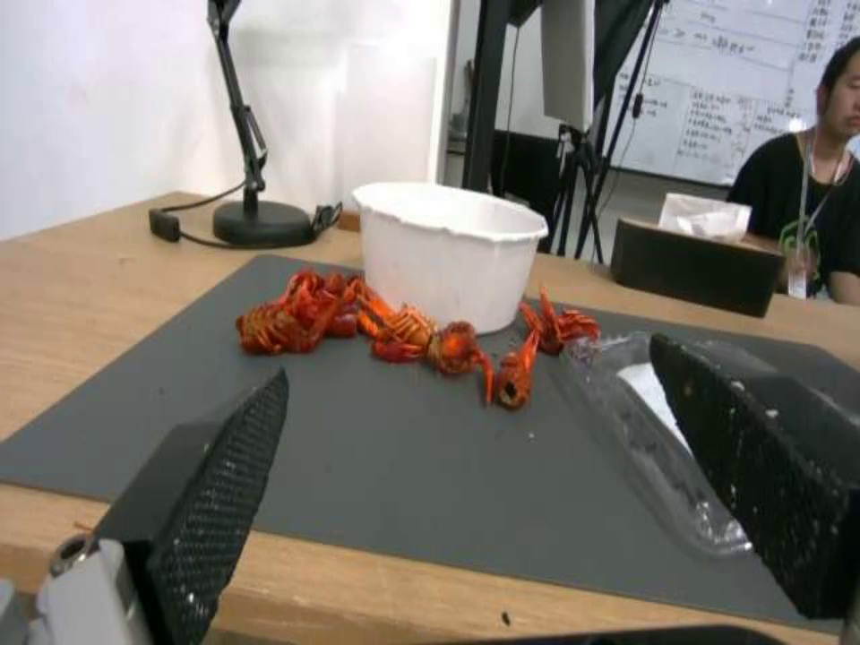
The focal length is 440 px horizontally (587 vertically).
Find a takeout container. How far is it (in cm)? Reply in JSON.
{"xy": [449, 252], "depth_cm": 42.6}
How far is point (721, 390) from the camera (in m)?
0.093
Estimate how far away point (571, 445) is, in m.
0.336
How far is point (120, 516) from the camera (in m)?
0.071
